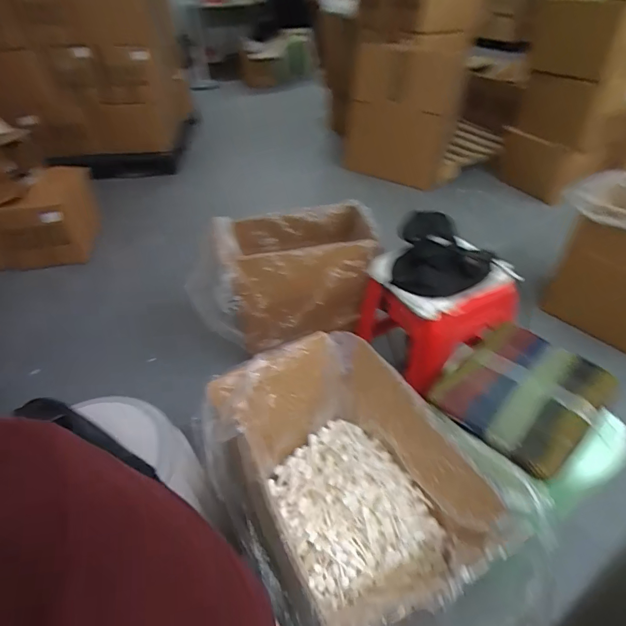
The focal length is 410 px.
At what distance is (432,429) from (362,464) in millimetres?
250

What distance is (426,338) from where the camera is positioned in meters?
1.029

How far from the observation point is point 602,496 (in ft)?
3.344

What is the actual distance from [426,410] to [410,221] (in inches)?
21.95

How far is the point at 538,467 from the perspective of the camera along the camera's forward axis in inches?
26.38

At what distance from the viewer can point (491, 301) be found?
3.230 feet

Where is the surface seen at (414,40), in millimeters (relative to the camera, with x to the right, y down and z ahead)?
(586, -1571, 2358)

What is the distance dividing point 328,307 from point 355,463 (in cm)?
51.3

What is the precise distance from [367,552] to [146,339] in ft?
5.167

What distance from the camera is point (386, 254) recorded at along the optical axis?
3.699 feet

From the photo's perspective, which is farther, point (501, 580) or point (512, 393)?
point (512, 393)

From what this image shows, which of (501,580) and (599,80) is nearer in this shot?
(501,580)

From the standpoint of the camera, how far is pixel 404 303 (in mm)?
1006

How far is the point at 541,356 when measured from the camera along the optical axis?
81.4 centimetres

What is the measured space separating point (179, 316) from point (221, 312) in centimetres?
90.0

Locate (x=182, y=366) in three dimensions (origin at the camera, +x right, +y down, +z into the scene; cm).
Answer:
(-65.2, 26.8, 204.9)

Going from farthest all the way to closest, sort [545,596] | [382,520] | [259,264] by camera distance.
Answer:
[259,264] → [382,520] → [545,596]

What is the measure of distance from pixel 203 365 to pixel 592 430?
1666 mm

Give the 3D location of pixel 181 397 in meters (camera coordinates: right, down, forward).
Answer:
(-0.656, 0.421, 2.037)

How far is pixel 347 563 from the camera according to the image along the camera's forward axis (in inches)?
32.12

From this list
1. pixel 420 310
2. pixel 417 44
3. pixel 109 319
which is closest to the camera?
pixel 420 310

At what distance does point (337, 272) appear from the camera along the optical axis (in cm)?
123.1

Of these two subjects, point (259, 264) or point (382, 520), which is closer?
point (382, 520)
